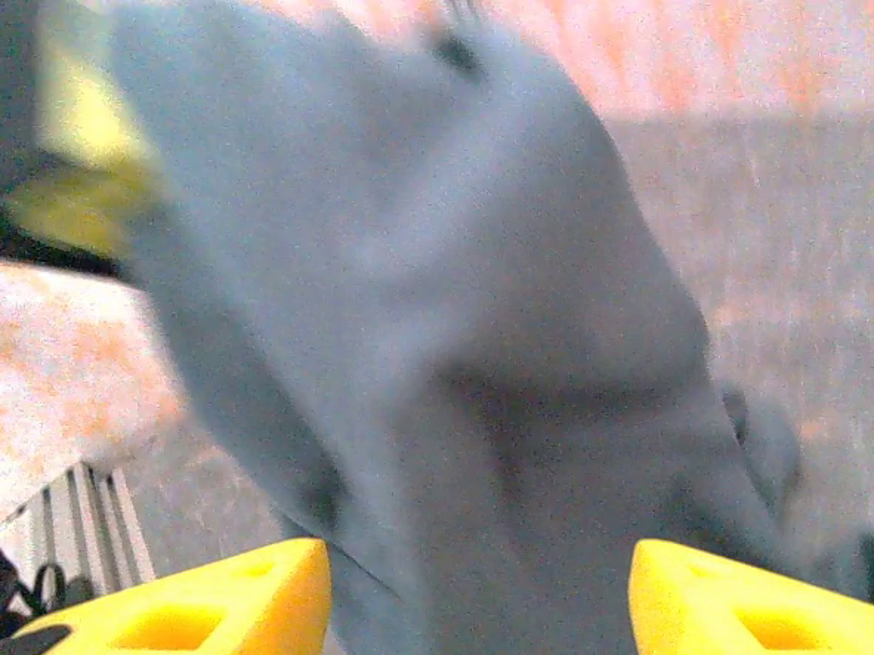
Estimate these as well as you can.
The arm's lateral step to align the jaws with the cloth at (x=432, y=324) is 0.9 centimeters to the left.
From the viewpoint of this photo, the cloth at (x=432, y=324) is 10.7 centimeters away.
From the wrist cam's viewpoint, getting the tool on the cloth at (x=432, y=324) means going up.
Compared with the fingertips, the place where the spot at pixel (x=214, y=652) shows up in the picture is lower.
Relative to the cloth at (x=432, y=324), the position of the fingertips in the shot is lower.
